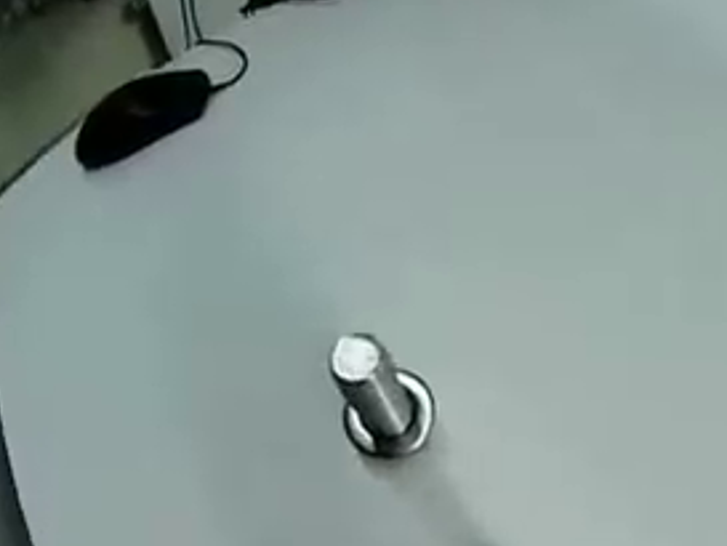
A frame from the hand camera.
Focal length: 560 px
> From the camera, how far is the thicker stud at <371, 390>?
7.2 inches
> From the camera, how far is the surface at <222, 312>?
11.5 inches
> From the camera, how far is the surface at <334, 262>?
11.5 inches
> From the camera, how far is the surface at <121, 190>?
14.8 inches
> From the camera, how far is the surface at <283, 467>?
9.3 inches
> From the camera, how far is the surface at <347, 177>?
12.8 inches
